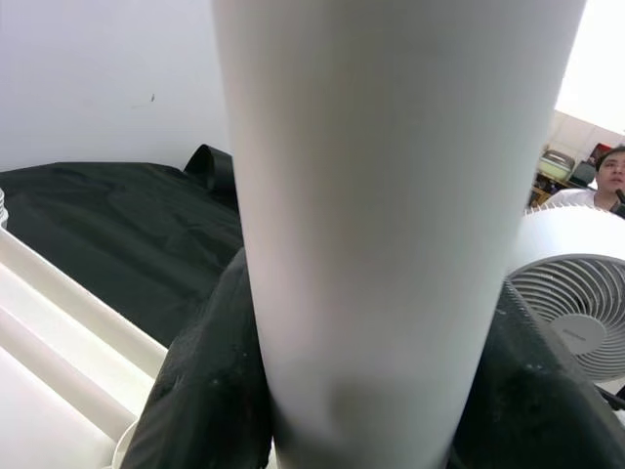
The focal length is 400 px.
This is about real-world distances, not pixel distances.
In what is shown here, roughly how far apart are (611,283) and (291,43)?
415 mm

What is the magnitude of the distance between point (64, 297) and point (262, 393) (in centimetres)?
29.7

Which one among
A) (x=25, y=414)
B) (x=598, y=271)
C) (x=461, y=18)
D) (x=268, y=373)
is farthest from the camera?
(x=598, y=271)

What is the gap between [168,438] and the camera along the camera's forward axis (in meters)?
0.055

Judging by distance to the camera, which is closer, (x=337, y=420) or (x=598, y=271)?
(x=337, y=420)

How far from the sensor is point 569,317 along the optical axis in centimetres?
38.5

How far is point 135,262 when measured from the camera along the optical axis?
1.323 feet

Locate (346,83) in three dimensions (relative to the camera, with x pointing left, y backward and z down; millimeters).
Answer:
(-3, -45, -17)

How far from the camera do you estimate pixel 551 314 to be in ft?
1.288

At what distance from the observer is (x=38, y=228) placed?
0.395 meters

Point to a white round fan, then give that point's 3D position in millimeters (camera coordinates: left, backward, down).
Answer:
[576, 303], at (-250, -377, 69)

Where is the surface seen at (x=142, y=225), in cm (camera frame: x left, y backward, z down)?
(20.5, -46.1, -0.8)

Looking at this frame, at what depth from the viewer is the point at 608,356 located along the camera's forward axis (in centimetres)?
38.5

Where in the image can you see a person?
(609,176)

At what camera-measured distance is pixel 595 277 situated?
0.358m

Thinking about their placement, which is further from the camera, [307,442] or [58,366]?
[58,366]

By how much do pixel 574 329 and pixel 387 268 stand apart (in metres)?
0.424

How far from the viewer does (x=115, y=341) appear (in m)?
0.284

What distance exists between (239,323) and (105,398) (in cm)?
24.6
